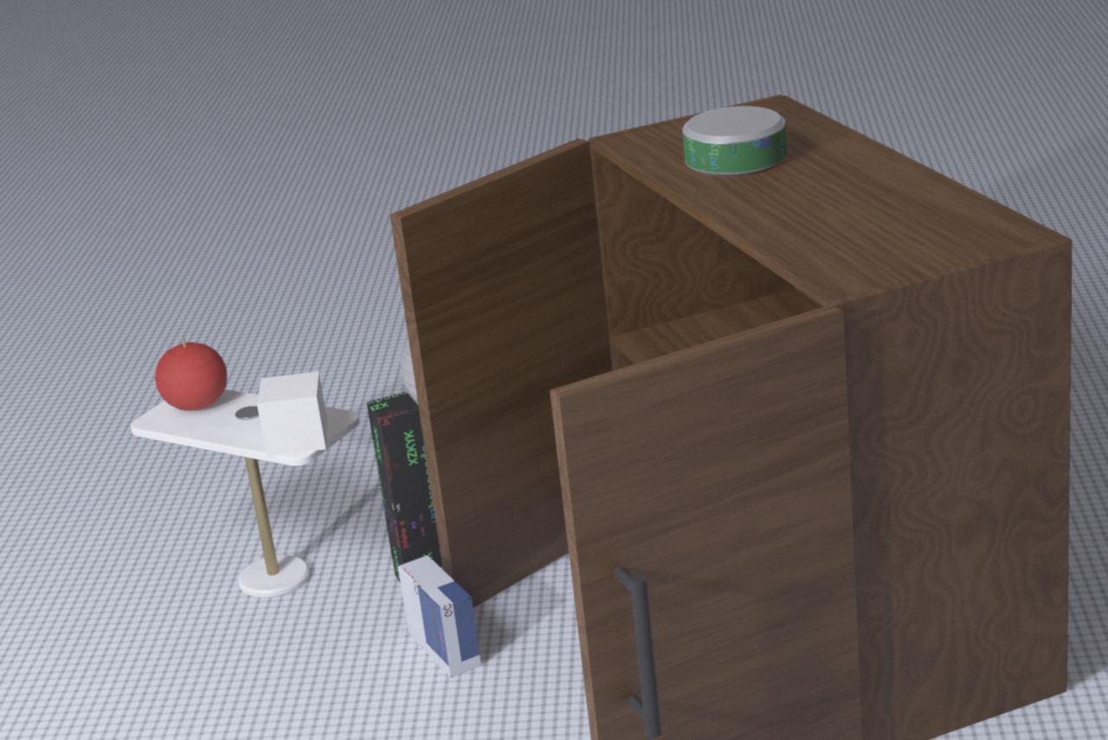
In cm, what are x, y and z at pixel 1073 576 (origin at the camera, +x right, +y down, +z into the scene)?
(45.6, 18.1, 168.1)

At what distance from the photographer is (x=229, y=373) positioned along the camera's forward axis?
226.3 cm

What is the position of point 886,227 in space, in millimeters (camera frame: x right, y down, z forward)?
(249, -106, 1429)

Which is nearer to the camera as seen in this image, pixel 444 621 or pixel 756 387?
pixel 756 387

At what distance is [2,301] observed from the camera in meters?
2.555

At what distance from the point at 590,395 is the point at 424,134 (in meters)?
1.835

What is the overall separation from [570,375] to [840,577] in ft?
1.417

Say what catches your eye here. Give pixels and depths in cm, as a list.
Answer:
- can (735, 141): 154.6 cm

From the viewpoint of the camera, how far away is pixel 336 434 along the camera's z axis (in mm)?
1701

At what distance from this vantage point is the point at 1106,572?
5.516 ft

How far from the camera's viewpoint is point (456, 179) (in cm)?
280.6

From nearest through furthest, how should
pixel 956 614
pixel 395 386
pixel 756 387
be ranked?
pixel 756 387 < pixel 956 614 < pixel 395 386

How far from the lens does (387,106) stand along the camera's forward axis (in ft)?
10.421

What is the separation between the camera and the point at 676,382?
1263mm

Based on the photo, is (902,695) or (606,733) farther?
(902,695)

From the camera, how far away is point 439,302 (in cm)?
161.2

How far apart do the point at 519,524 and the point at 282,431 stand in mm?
237

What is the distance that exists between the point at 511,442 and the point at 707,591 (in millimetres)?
414
